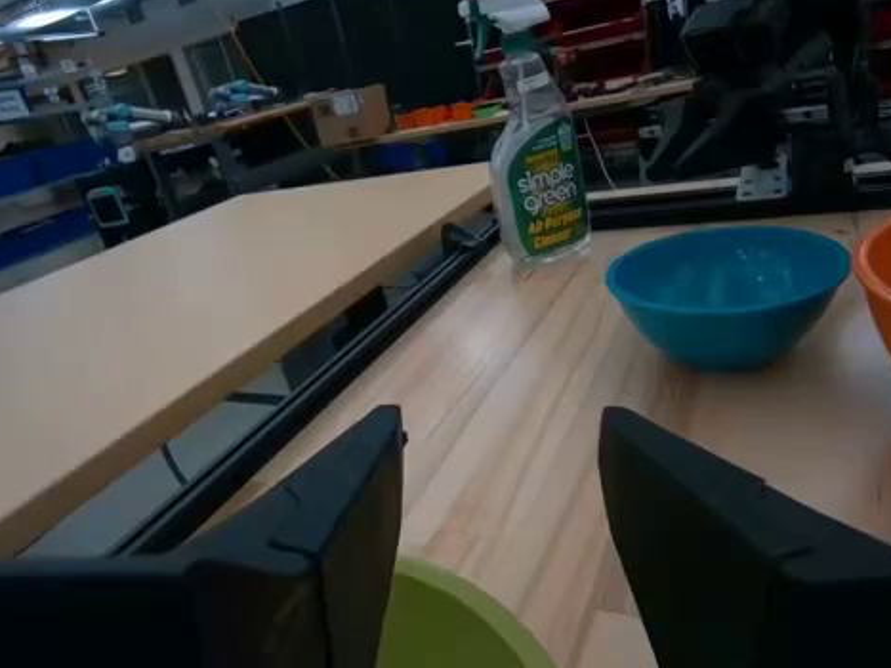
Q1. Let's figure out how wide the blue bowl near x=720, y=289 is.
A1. 4.8 inches

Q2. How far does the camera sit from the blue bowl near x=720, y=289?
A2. 18.6 inches

